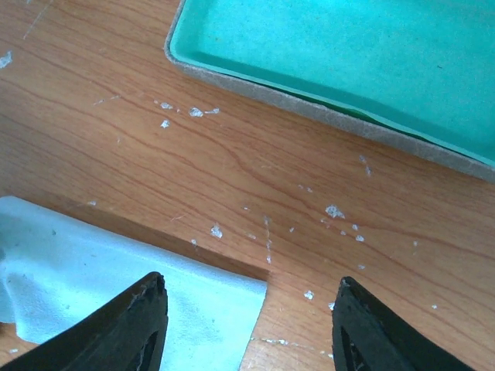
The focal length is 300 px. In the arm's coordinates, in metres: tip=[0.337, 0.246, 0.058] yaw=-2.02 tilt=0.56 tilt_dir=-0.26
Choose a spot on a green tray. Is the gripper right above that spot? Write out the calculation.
Green tray: pixel (410, 63)
Going straight down, the gripper lands at: (264, 259)
Error right in the image ≈ 0.068 m
Error up in the image ≈ 0.089 m
Image right, in the arm's axes = (cos(yaw), sin(yaw)) = (cos(-2.02), sin(-2.02)) = (-0.434, -0.901)
Image up, in the arm's axes = (-sin(yaw), cos(yaw)) = (0.901, -0.434)
Move = error right * image right + error up * image up = 0.068 * (-0.434, -0.901) + 0.089 * (0.901, -0.434) = (0.051, -0.100) m
New position = tip + move = (0.337, 0.246) + (0.051, -0.100) = (0.388, 0.146) m
Length of the move = sqrt(0.051^2 + (-0.100)^2) = 0.112 m
Lined up (within 0.02 m)? 0.112 >= 0.02, so no
